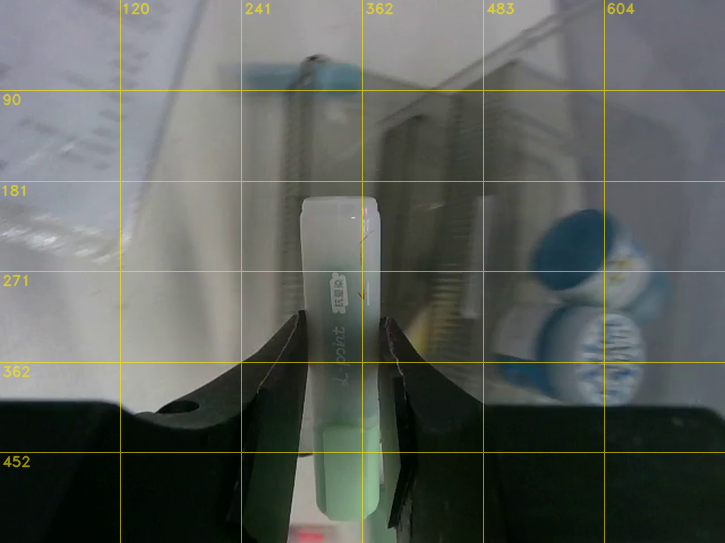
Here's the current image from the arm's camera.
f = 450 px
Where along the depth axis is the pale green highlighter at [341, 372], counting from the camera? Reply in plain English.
Relative to the camera, the pale green highlighter at [341, 372] sits at a depth of 14 cm.

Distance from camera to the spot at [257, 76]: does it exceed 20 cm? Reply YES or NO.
YES.

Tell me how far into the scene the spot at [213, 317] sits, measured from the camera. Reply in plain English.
The spot at [213, 317] is at a depth of 34 cm.

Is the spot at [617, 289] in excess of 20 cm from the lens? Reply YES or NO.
YES.

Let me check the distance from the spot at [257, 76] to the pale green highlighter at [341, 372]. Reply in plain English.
distance from the spot at [257, 76] to the pale green highlighter at [341, 372] is roughly 30 cm

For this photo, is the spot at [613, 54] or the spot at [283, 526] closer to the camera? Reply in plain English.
Comparing the spot at [613, 54] with the spot at [283, 526], the nearer to the camera is the spot at [283, 526].

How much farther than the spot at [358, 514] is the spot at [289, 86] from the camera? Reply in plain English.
The depth of the spot at [289, 86] exceeds that of the spot at [358, 514] by 21 cm.

